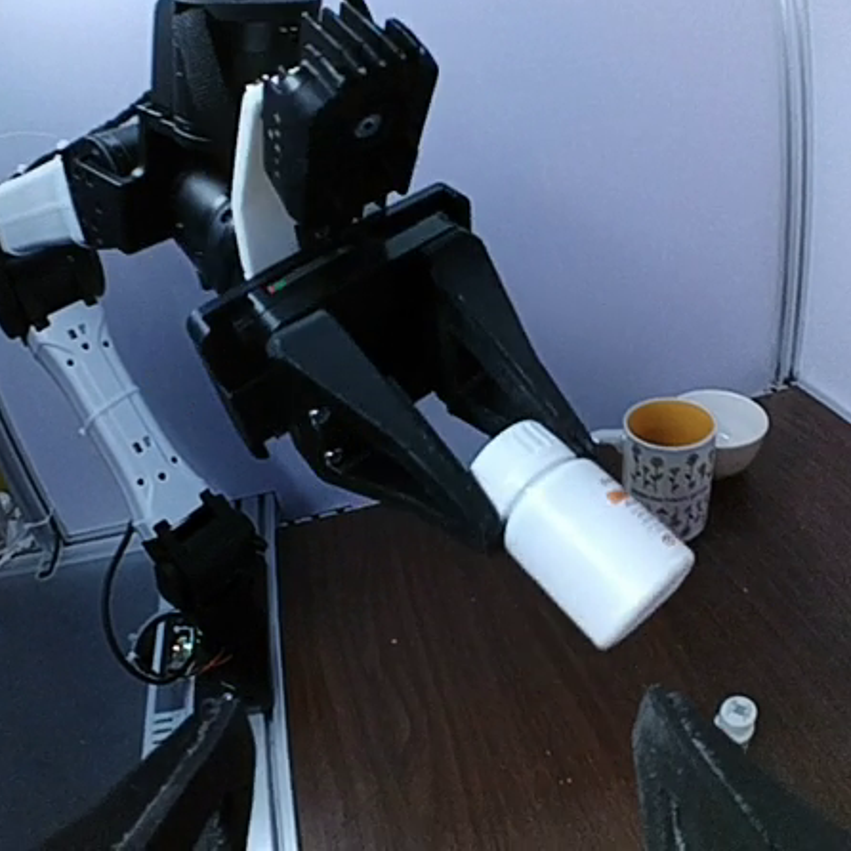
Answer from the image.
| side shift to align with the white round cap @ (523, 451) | right: 2.1 cm |
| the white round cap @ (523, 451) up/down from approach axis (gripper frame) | up: 0.6 cm |
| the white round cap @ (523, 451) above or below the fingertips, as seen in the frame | above |
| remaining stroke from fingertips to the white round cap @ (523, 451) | 8.2 cm |
